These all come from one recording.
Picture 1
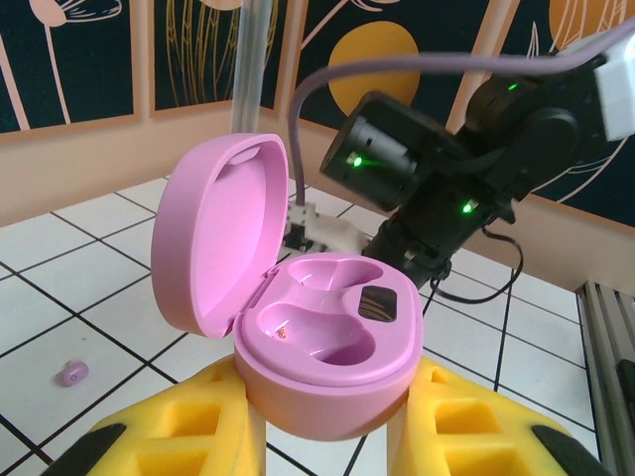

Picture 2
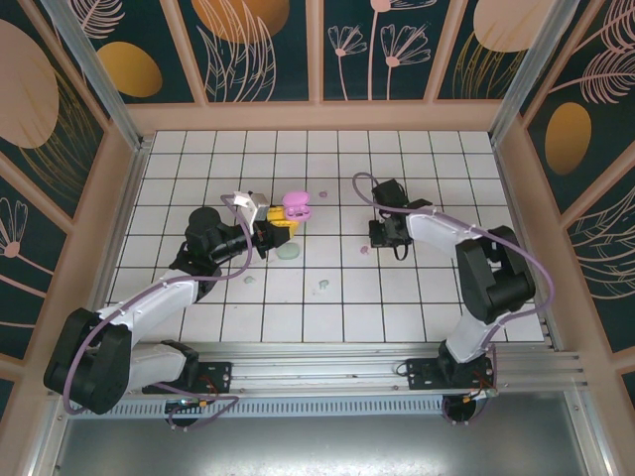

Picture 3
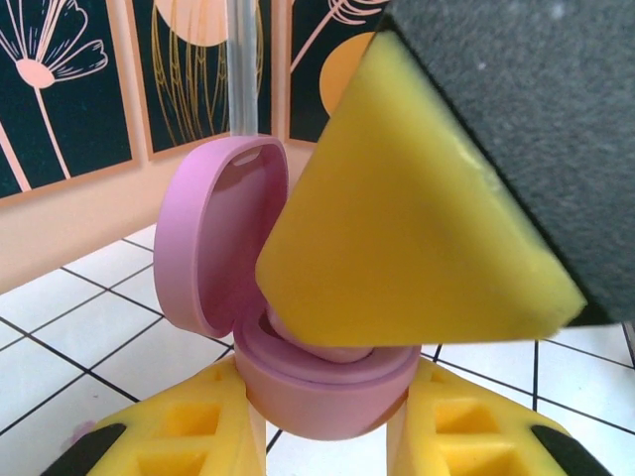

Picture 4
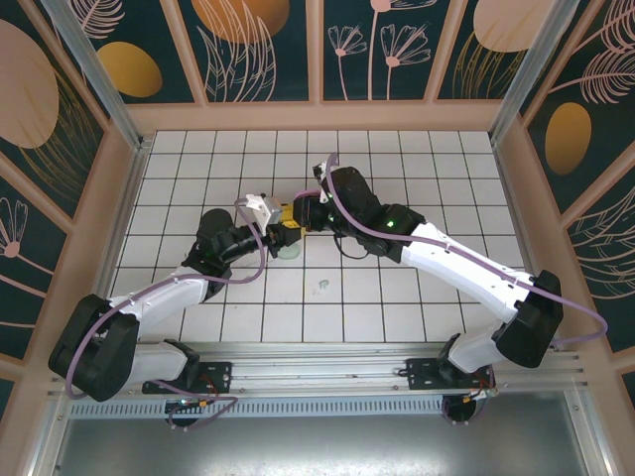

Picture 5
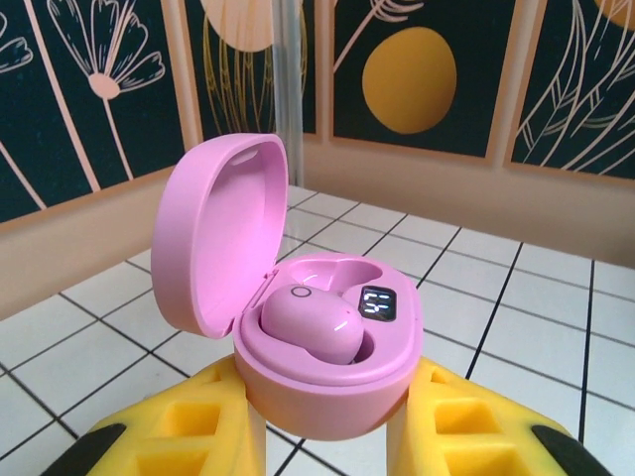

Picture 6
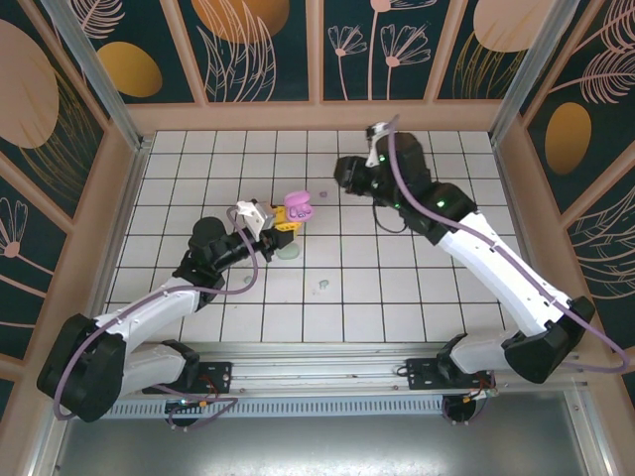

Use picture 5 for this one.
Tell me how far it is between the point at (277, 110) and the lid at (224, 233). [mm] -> 792
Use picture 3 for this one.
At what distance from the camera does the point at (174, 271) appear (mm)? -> 66
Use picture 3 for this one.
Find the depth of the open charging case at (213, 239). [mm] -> 90
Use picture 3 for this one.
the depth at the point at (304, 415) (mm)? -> 71
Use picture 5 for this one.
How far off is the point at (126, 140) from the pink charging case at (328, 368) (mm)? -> 596
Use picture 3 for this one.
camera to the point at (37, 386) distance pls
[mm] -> 367
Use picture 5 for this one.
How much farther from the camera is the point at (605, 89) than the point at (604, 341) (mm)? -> 125
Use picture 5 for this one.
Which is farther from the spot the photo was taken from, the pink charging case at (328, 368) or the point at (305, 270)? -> point at (305, 270)
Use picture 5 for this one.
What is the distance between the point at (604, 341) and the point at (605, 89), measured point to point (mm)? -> 367
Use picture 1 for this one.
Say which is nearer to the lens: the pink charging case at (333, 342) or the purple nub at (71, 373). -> pink charging case
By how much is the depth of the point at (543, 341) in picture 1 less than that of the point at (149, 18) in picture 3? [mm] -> 83
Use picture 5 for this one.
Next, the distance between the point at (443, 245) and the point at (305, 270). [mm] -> 565
